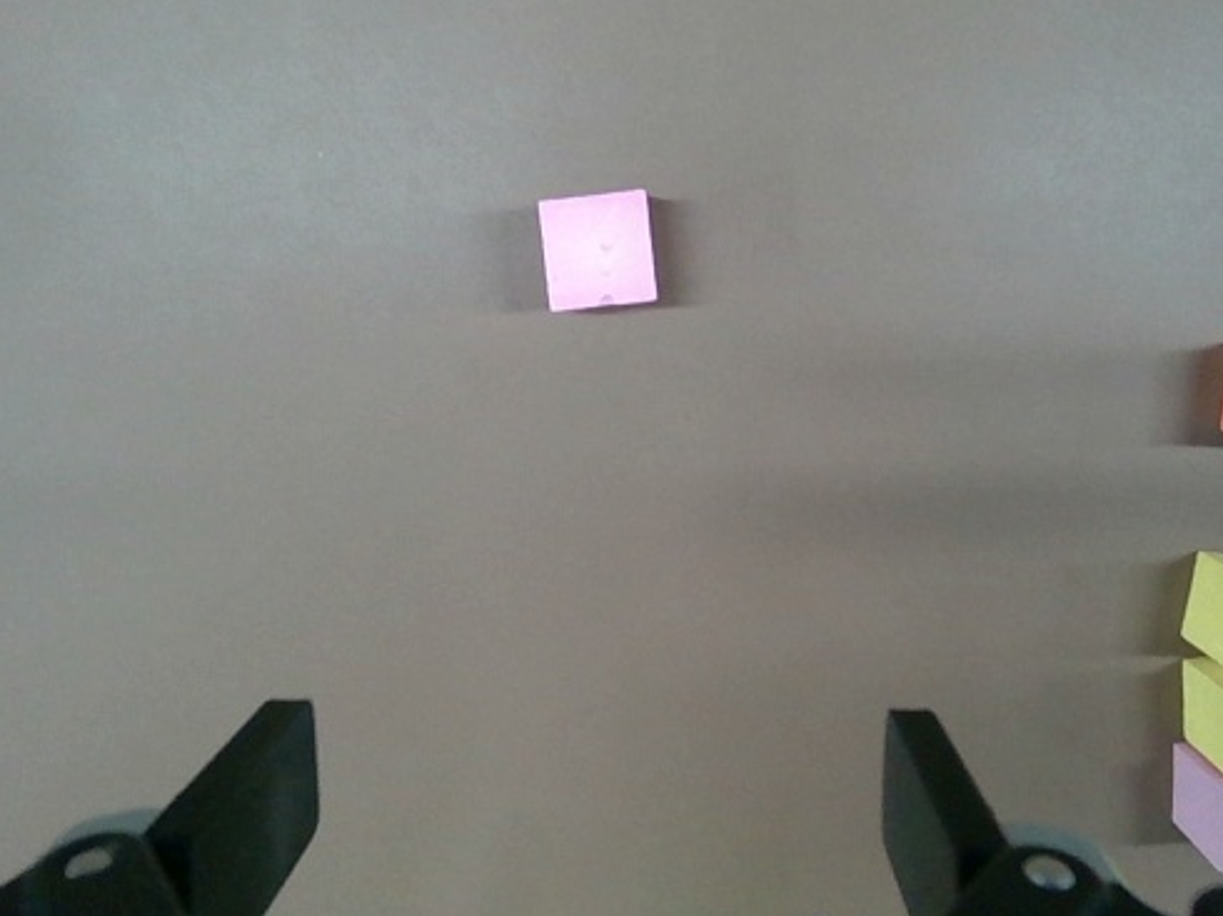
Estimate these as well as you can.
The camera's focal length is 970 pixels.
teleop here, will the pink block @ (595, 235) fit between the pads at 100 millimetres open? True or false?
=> True
